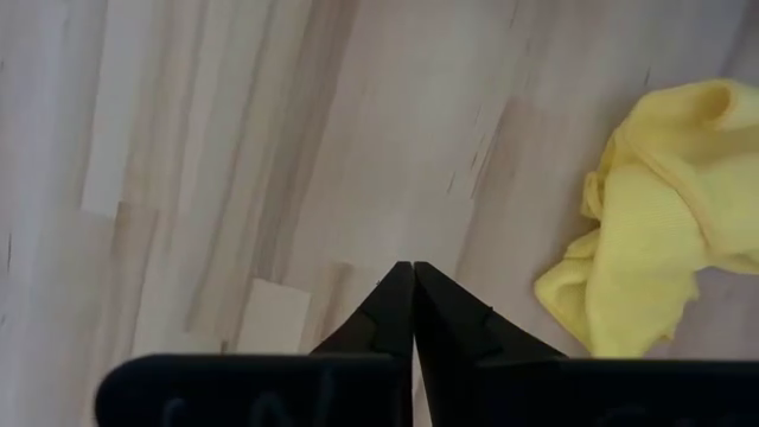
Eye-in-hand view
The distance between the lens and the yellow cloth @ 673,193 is 222 mm.
